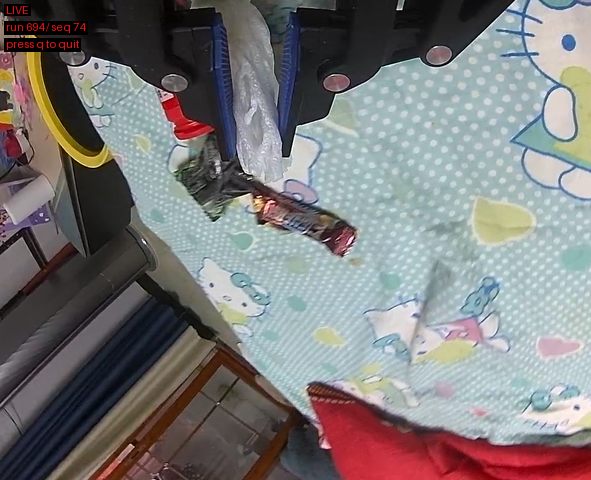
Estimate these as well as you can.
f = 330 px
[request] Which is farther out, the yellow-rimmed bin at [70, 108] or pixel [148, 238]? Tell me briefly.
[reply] Pixel [148, 238] is farther.
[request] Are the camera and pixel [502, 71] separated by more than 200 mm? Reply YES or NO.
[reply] NO
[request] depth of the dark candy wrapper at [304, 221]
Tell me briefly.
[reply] 212 mm from the camera.
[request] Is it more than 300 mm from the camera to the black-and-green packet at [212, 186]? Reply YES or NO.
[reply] NO
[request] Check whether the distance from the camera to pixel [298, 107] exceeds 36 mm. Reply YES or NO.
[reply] YES
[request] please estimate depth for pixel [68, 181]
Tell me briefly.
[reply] Depth: 822 mm.
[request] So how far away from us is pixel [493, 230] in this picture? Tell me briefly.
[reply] Looks like 154 mm.
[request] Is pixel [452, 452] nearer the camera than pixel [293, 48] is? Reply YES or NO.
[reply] NO
